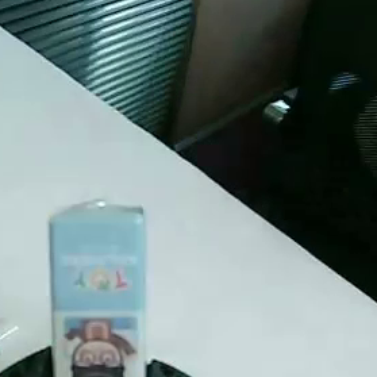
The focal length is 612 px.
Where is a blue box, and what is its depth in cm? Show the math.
Pixel: (96, 274)
Edge pixels: (53, 366), (143, 366)
Size in the image = 143 − 53 = 90 px
True size ≈ 1.9 cm
Distance = focal length × true size ÷ size in the image = 612 × 1.9 ÷ 90 = 12.9 cm
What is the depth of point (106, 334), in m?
0.124
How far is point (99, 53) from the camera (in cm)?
120.9
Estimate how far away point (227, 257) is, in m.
0.525
